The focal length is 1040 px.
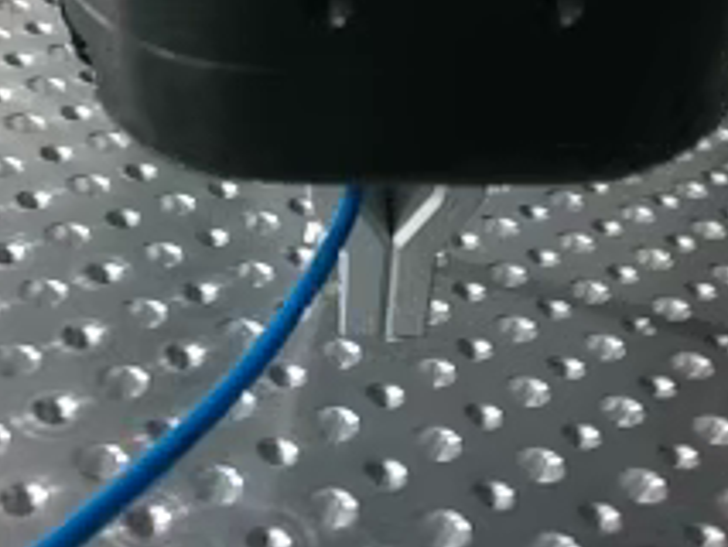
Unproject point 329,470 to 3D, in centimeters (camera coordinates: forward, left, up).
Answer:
(18.6, 0.6, -3.5)

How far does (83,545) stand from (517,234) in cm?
14.2

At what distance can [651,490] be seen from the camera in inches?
8.00

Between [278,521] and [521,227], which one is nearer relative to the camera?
[278,521]

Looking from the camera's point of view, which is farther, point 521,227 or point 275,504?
point 521,227

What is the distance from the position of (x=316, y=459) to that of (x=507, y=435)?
0.041 m

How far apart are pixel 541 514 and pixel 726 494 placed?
0.137 ft

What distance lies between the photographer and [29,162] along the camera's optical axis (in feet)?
0.777

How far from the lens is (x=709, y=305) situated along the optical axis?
0.847ft

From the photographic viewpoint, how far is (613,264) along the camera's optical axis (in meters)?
0.263

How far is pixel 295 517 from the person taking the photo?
6.91 inches

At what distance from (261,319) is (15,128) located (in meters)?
0.087

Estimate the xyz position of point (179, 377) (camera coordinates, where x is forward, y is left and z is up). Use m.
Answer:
(0.195, 0.035, -0.020)

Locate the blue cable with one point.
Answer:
(189, 422)

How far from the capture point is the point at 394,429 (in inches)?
7.80

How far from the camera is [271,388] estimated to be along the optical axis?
19.9 cm

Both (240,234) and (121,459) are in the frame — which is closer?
(121,459)

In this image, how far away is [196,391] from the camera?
0.193 meters
